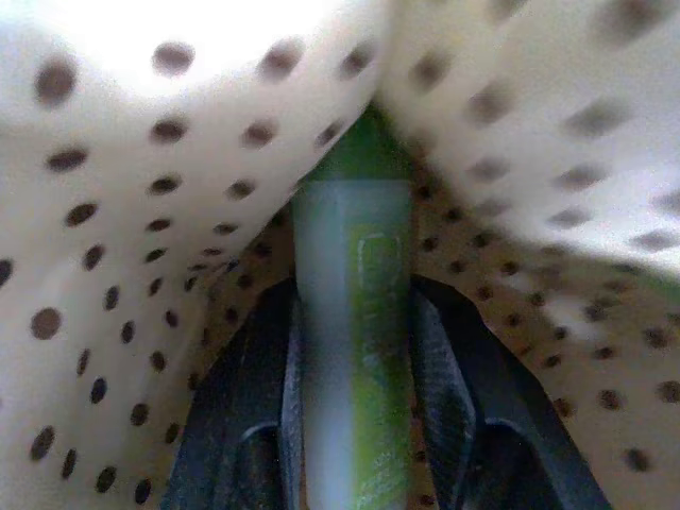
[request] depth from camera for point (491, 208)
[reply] I'd estimate 79 mm.
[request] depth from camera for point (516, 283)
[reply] I'd estimate 104 mm.
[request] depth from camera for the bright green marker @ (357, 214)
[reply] I'd estimate 77 mm.
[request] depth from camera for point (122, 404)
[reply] I'd estimate 79 mm.
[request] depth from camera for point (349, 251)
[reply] I'd estimate 79 mm.
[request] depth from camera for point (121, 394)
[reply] I'd estimate 79 mm.
